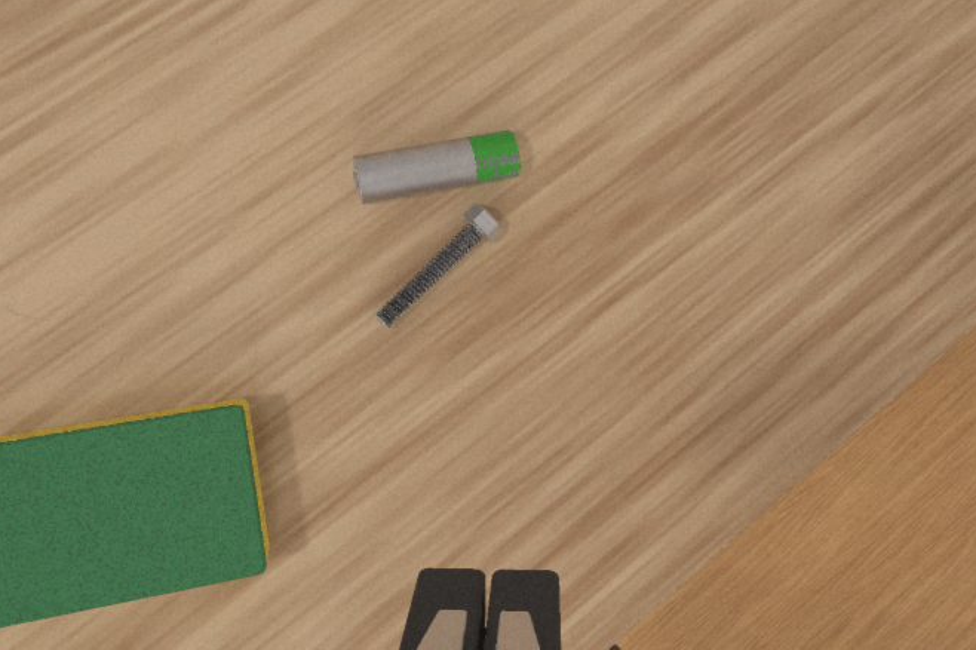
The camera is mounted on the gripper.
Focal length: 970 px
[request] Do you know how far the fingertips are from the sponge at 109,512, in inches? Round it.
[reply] 11 inches.
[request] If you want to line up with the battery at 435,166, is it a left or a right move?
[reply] Left.
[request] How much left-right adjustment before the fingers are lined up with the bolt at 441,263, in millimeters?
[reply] 37 millimeters to the left.
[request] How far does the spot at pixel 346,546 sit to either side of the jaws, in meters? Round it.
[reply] 0.08 meters to the left.
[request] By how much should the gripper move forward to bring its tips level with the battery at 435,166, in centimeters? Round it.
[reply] 29 centimeters.
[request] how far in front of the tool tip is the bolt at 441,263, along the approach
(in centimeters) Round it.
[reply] 29 centimeters.
